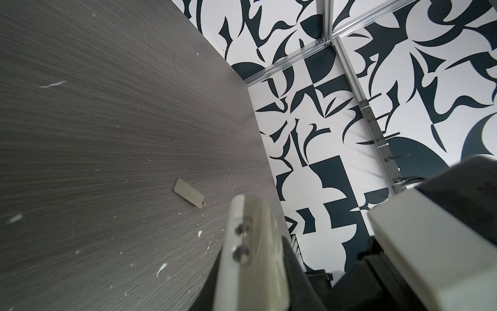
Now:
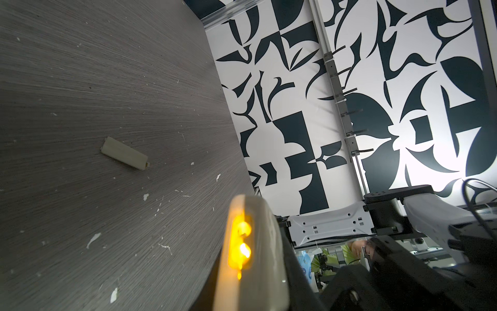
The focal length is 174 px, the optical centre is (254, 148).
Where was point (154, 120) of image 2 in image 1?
[209, 164]
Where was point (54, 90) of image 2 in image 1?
[151, 143]
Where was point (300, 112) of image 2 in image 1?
[338, 156]
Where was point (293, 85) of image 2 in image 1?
[328, 130]
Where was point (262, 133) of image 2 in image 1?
[299, 177]
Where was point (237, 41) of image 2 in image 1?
[274, 94]
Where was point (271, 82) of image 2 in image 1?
[306, 128]
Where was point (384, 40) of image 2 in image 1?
[424, 85]
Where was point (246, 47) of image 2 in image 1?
[282, 99]
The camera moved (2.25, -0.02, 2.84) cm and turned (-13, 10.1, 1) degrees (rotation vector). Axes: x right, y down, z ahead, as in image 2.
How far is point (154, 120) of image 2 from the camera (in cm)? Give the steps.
Same point in image 1: (209, 164)
Lens distortion: small
With the camera's turn undone = (209, 164) rotated by (13, -10.1, -1) degrees = (174, 125)
Parallax in x = 174 - 154 = 20 px
Pixels from centre = 174 - 254 = -80 px
Depth = (focal length * move right - pixels from centre * move ahead) / parallax = (174 * 2.25 - (-80) * 2.84) / 20 = (391.5 - (-227.2)) / 20 = 618.7 / 20 = 30.9 cm
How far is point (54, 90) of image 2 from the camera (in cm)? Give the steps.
Same point in image 1: (151, 143)
Lens distortion: small
With the camera's turn undone = (151, 143) rotated by (13, -10.1, -1) degrees = (99, 101)
Parallax in x = 99 - 54 = 45 px
Pixels from centre = 99 - 254 = -155 px
Depth = (focal length * move right - pixels from centre * move ahead) / parallax = (174 * 2.25 - (-155) * 2.84) / 45 = (391.5 - (-440.2)) / 45 = 831.7 / 45 = 18.5 cm
